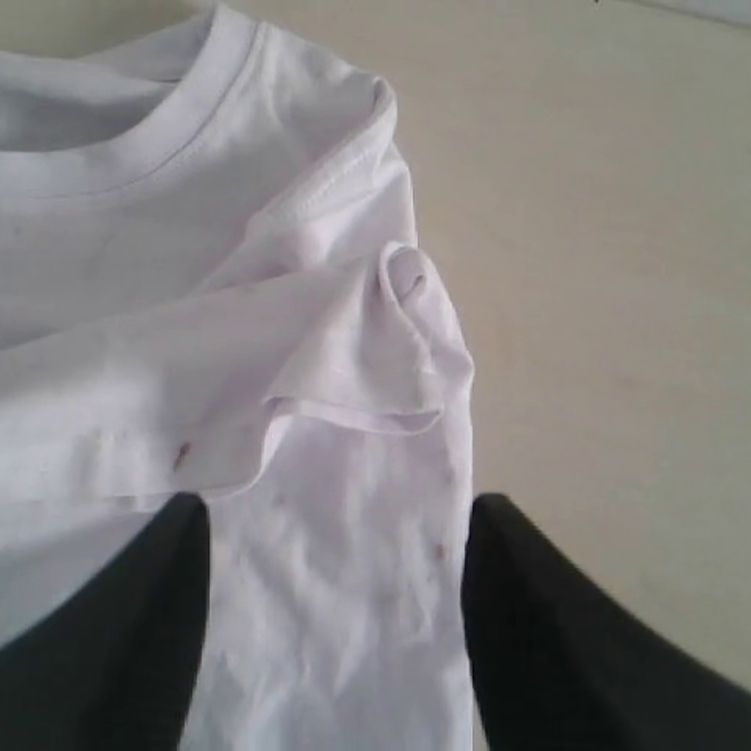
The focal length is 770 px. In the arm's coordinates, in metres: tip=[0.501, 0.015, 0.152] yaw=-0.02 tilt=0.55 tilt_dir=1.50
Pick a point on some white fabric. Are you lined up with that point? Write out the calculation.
White fabric: pixel (133, 254)
Going straight down, the gripper lands at: (326, 520)
Error right in the image: about -0.064 m
Error up in the image: about 0.083 m
Image right, in the arm's axes = (cos(yaw), sin(yaw)) = (cos(-0.02), sin(-0.02)) = (1.000, -0.020)
Image up, in the arm's axes = (-sin(yaw), cos(yaw)) = (0.020, 1.000)
Move = error right * image right + error up * image up = -0.064 * (1.000, -0.020) + 0.083 * (0.020, 1.000) = (-0.062, 0.084) m
New position = tip + move = (0.501, 0.015) + (-0.062, 0.084) = (0.439, 0.099) m
Distance to move = sqrt((-0.062)^2 + 0.084^2) = 0.104 m
Lined up (within 0.02 m)? 0.104 >= 0.02, so no
